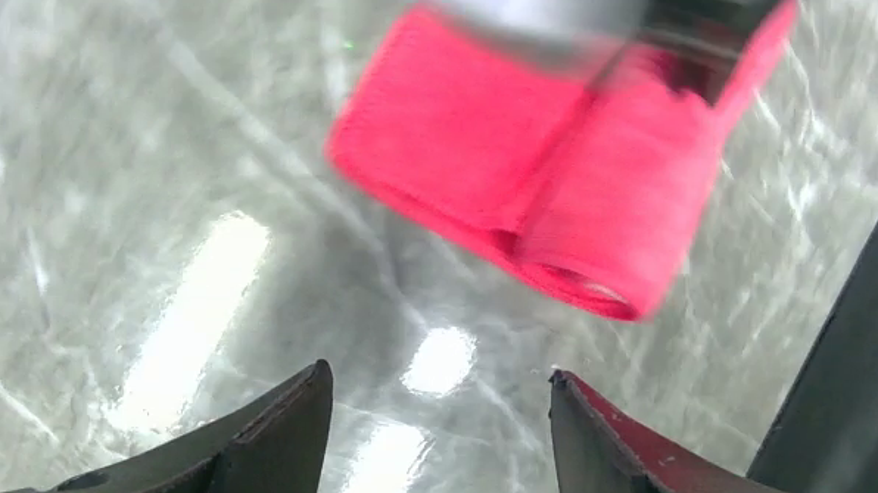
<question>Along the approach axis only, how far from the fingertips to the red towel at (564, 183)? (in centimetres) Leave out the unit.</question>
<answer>10.6</answer>
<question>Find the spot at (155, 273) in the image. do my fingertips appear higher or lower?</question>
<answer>Lower.</answer>
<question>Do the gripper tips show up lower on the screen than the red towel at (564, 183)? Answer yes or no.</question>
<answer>Yes.</answer>
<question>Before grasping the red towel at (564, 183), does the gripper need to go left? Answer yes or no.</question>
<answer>No.</answer>
